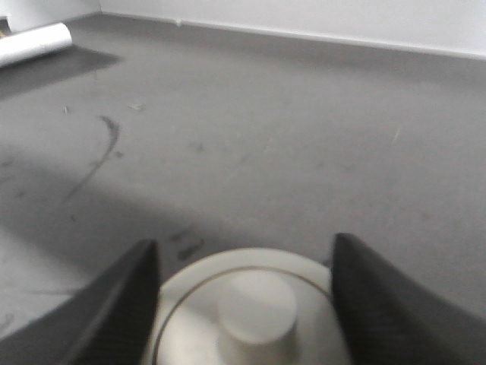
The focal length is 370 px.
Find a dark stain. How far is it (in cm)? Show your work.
Pixel: (184, 254)
Edge pixels: (177, 258), (204, 243)
Size in pixels = √((204 − 177)² + (258 − 243)²) = 31 px
Physical size ≈ 2.1 cm
Distance from the camera = focal length × physical size ÷ size in pixels = 370 × 2.1 ÷ 31 = 25.1 cm
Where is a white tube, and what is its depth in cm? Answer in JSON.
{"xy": [23, 46], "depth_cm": 59.8}
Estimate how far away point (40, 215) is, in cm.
29.4
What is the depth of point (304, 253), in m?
0.253
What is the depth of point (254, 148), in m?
0.370
